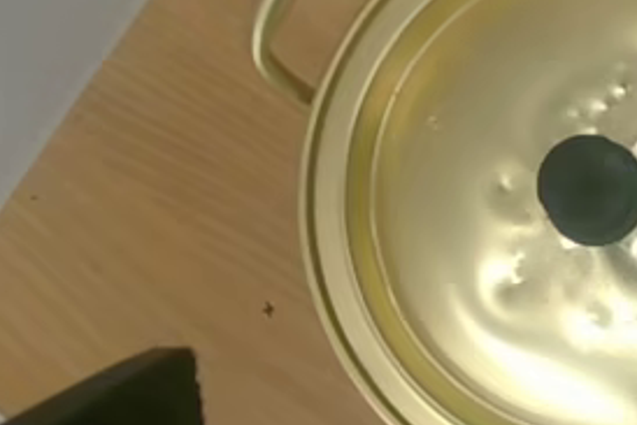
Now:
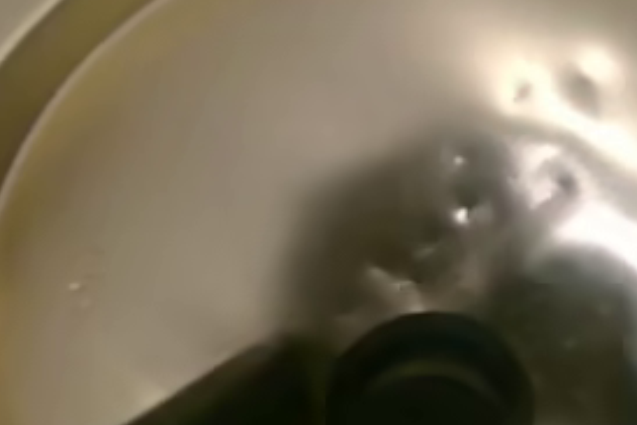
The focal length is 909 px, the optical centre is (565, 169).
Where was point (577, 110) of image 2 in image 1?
out of view
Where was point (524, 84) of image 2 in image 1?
out of view
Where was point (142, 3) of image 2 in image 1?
out of view
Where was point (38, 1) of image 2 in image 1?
out of view
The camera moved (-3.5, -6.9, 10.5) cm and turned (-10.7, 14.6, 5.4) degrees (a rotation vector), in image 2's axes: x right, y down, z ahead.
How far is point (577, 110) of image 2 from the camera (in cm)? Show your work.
Match in image 1: out of view, so can't triangulate
Depth ≈ 13.0 cm
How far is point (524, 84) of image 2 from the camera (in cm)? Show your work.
Match in image 1: out of view, so can't triangulate
Depth ≈ 13.0 cm
